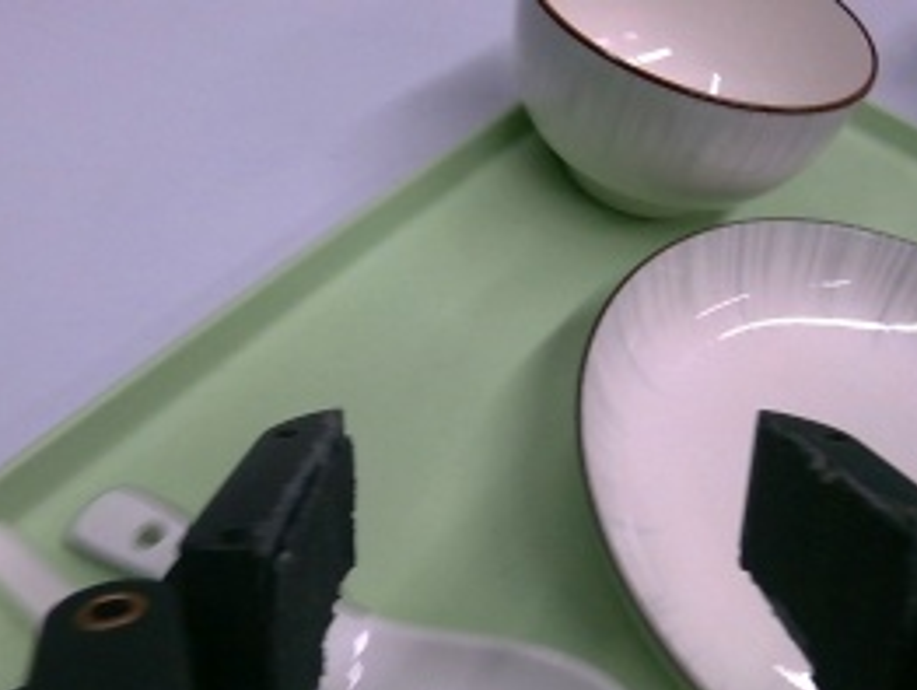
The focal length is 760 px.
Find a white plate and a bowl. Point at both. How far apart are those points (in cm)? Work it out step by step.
White plate: pixel (810, 320), depth ≈ 26.0 cm
Bowl: pixel (691, 96), depth ≈ 20.5 cm
Gap across the image ≈ 7.7 cm
Depth gap = 26.0 - 20.5 = 5.5 cm
Total distance = √(gap across the image² + depth gap²) = √(7.7² + 5.5²) = 9.5 cm
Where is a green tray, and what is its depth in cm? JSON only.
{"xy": [418, 323], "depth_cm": 23.0}
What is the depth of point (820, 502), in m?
0.085
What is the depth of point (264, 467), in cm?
8.4
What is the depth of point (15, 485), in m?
0.169
